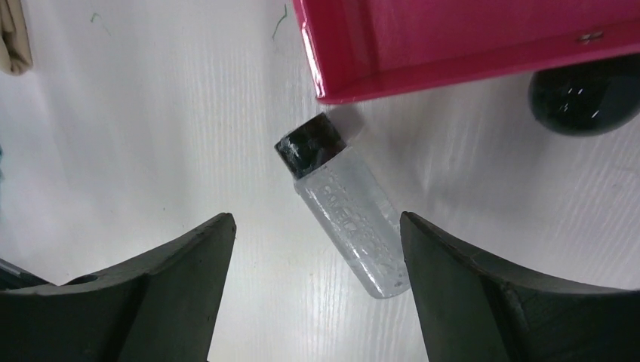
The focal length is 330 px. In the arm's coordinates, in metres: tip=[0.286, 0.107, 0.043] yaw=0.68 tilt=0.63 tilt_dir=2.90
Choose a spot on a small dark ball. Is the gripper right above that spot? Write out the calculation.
Small dark ball: pixel (583, 94)
Where the gripper would land: (316, 216)
Error right in the picture ≈ 0.086 m
Error up in the picture ≈ 0.060 m
Picture right, in the arm's axes = (cos(yaw), sin(yaw)) = (cos(0.68), sin(0.68)) = (0.778, 0.629)
Picture up, in the arm's axes = (-sin(yaw), cos(yaw)) = (-0.629, 0.778)
Move = error right * picture right + error up * picture up = 0.086 * (0.778, 0.629) + 0.060 * (-0.629, 0.778) = (0.029, 0.101) m
Target = tip + move = (0.286, 0.107) + (0.029, 0.101) = (0.315, 0.208) m
Distance to move = sqrt(0.029^2 + 0.101^2) = 0.105 m
Lined up (within 0.02 m)? 0.105 >= 0.02, so no
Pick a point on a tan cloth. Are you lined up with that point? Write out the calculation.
Tan cloth: pixel (16, 63)
Where the gripper would land: (316, 216)
Error right in the picture ≈ -0.254 m
Error up in the picture ≈ 0.061 m
Picture right, in the arm's axes = (cos(yaw), sin(yaw)) = (cos(0.68), sin(0.68)) = (0.778, 0.629)
Picture up, in the arm's axes = (-sin(yaw), cos(yaw)) = (-0.629, 0.778)
Move = error right * picture right + error up * picture up = -0.254 * (0.778, 0.629) + 0.061 * (-0.629, 0.778) = (-0.236, -0.112) m
Target = tip + move = (0.286, 0.107) + (-0.236, -0.112) = (0.050, -0.005) m
Distance to move = sqrt((-0.236)^2 + (-0.112)^2) = 0.261 m
Lined up (within 0.02 m)? 0.261 >= 0.02, so no
